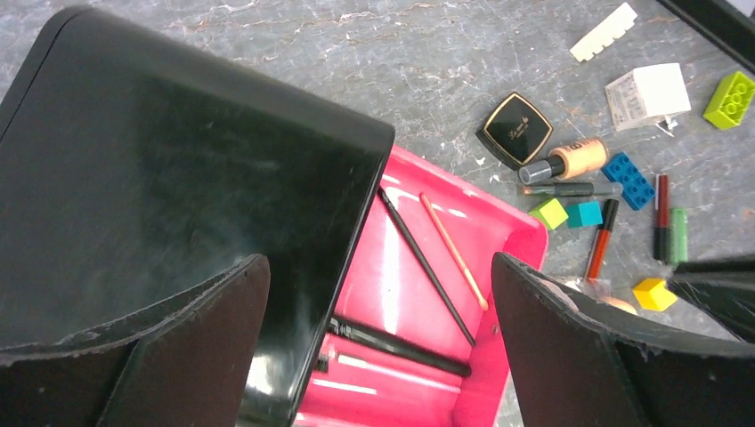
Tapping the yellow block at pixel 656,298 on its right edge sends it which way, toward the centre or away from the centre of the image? toward the centre
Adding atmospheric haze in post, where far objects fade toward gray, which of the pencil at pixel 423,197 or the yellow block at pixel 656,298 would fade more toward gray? the yellow block
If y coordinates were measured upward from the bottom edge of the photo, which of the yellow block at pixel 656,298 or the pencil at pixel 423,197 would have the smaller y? the yellow block
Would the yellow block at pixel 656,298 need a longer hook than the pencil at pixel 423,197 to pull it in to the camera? yes
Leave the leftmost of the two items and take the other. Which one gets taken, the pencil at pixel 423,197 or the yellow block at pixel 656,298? the yellow block
